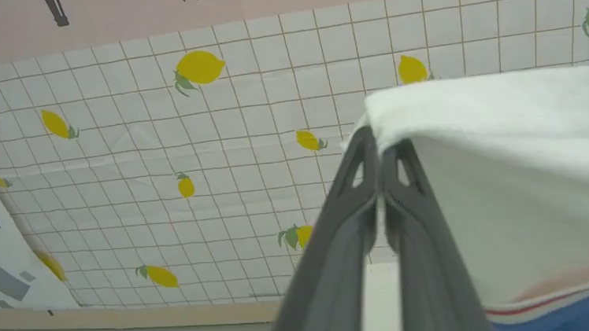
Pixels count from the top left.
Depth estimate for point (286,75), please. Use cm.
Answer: Maybe 57.0 centimeters.
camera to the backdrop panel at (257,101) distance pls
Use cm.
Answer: The backdrop panel at (257,101) sits about 60.4 centimeters away.
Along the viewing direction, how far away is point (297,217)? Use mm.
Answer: About 708 millimeters from the camera.
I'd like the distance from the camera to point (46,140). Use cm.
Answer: Approximately 73.2 centimeters.
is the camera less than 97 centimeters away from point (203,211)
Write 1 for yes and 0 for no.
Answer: 1
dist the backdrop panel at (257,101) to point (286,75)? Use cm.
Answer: ~6.5 centimeters
